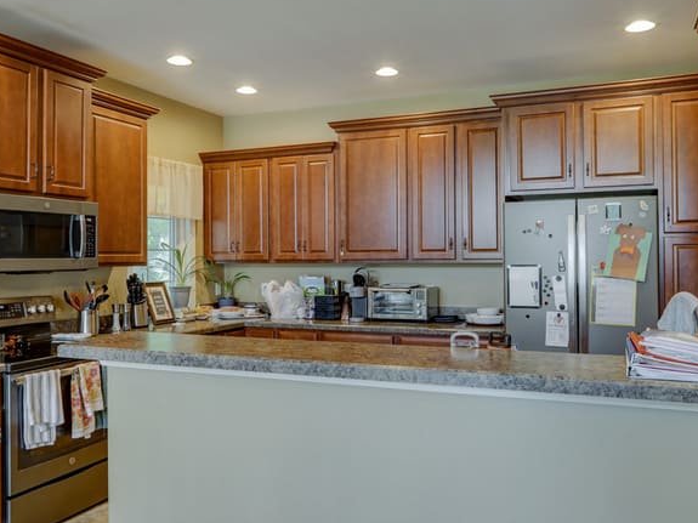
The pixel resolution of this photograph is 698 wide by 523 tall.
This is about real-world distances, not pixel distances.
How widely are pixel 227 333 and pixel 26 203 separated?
5.91 feet

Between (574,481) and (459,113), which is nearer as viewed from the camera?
(574,481)

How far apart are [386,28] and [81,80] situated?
6.05 ft

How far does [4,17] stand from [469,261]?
3254 millimetres

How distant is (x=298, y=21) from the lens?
3.36 meters

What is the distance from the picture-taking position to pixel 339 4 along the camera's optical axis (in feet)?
10.3

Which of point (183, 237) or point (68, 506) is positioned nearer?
point (68, 506)

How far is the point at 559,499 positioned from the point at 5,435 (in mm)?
2744

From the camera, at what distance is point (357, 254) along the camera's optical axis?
190 inches

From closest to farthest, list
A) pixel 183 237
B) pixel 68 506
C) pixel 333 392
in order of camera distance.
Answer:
pixel 333 392 < pixel 68 506 < pixel 183 237

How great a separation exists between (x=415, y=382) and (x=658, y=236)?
2925 mm

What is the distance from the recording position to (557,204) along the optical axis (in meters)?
3.97

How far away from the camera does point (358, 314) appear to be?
486cm

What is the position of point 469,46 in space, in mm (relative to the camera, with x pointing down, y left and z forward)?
(-1322, -739, 3805)

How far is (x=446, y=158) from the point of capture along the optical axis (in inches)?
179

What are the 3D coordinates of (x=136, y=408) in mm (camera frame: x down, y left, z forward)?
(445, 645, 1895)

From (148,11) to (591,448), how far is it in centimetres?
295

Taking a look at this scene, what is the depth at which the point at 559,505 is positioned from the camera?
1.43 meters

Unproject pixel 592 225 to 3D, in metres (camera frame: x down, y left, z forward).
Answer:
(-0.23, -1.52, 3.89)

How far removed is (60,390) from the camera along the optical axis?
3.30m

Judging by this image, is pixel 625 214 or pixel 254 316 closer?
pixel 625 214

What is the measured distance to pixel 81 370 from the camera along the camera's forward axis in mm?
3429

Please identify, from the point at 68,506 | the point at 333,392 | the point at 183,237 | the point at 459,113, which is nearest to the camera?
the point at 333,392
